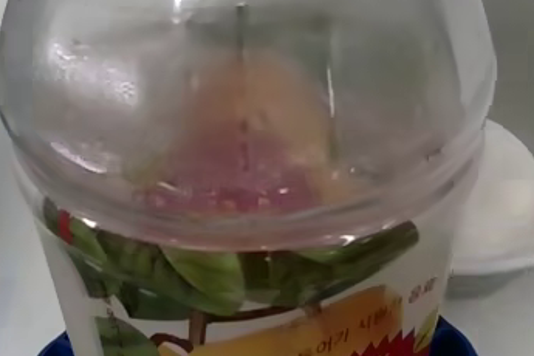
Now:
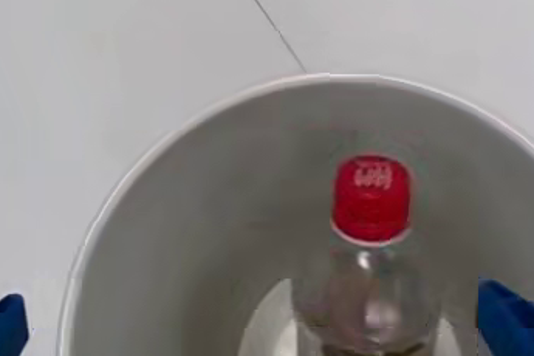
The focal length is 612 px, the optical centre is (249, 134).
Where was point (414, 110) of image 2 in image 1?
out of view
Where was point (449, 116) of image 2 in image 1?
out of view
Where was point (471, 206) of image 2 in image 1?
out of view
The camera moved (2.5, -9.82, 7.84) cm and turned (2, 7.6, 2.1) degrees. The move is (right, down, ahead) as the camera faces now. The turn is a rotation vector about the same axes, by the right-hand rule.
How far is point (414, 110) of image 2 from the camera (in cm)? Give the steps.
In image 1: out of view, so can't triangulate
Depth by eye ≈ 26.0 cm
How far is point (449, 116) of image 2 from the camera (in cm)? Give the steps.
In image 1: out of view, so can't triangulate
Depth by eye ≈ 25.2 cm
